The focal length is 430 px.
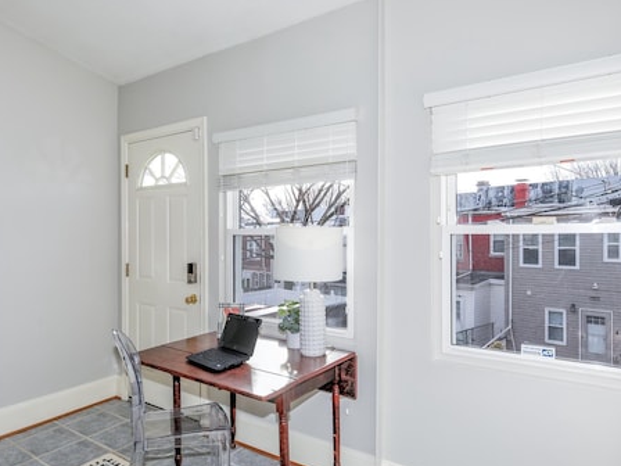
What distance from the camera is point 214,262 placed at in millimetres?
2945

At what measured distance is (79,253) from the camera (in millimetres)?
3332

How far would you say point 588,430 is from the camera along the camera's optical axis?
1.70m

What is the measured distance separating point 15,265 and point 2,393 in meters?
0.88

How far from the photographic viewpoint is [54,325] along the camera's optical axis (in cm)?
317

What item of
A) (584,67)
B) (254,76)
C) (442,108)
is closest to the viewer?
(584,67)

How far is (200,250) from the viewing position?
118 inches

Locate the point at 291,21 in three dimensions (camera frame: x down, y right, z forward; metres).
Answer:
(-1.21, -0.11, 2.56)

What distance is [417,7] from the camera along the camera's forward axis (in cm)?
217

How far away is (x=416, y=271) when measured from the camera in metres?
2.13

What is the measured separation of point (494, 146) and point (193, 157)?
78.5 inches

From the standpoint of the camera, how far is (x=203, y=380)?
190cm

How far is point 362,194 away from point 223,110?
120cm

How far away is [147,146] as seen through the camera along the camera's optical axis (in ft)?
11.1

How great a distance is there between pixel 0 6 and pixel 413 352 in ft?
10.8

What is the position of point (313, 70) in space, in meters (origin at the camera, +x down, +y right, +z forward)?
(-0.92, 0.02, 2.50)

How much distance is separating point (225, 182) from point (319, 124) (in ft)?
2.63

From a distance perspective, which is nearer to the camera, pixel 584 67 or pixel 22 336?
pixel 584 67

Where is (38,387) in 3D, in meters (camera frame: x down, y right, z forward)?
(1.13, -2.00, 3.05)

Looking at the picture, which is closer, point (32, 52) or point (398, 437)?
point (398, 437)

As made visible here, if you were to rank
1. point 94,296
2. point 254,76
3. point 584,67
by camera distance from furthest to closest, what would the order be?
point 94,296 → point 254,76 → point 584,67

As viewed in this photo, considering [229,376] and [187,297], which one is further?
[187,297]

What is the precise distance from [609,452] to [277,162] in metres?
2.10
